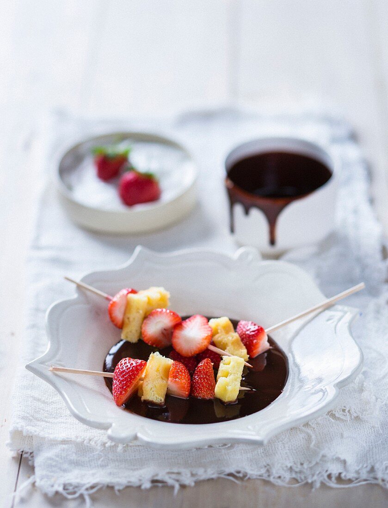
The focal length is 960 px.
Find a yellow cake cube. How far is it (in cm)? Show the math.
Pixel: (141, 310)
Opposite edges: (121, 337), (159, 287)
Apparent span = sqrt((159 - 121)**2 + (337 - 287)**2) = 63 px
Actual span ~ 5.1 cm
Distance from the camera = focal length * actual span / apparent span = 960 * 5.1 / 63 = 77.7 cm
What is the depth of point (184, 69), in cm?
123.2
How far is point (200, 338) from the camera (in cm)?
74.0
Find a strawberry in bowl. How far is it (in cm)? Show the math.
Pixel: (138, 188)
Opposite edges: (118, 188), (159, 188)
Apparent span = 159 - 118 = 41 px
Actual span ~ 4.1 cm
Distance from the camera = focal length * actual span / apparent span = 960 * 4.1 / 41 = 96.0 cm
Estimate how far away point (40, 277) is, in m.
0.88
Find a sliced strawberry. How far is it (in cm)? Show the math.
Pixel: (127, 379)
Opposite edges: (117, 404), (136, 358)
Apparent span = sqrt((136 - 117)**2 + (404 - 358)**2) = 50 px
Actual span ~ 3.7 cm
Distance from the camera = focal length * actual span / apparent span = 960 * 3.7 / 50 = 71.0 cm
